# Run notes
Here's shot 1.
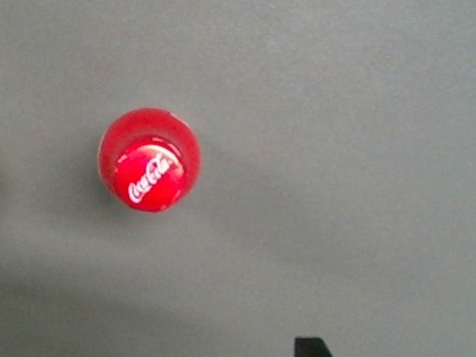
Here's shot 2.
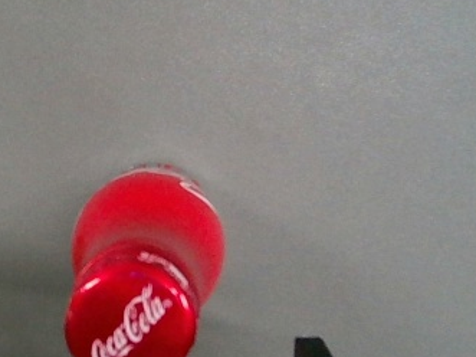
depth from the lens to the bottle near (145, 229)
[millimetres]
Depth: 130 mm.
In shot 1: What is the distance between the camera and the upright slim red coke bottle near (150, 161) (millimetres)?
Around 190 mm.
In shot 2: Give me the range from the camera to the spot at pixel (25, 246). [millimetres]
277 mm, roughly.
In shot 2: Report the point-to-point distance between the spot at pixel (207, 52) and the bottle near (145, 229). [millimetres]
Somewhere around 170 mm.
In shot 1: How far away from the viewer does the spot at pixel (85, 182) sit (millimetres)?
About 366 mm.
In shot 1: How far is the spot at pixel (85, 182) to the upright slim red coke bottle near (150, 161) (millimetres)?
My estimate is 191 mm.
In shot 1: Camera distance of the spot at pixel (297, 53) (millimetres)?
Around 382 mm.
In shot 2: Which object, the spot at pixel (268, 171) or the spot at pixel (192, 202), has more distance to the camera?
The farther one is the spot at pixel (268, 171).
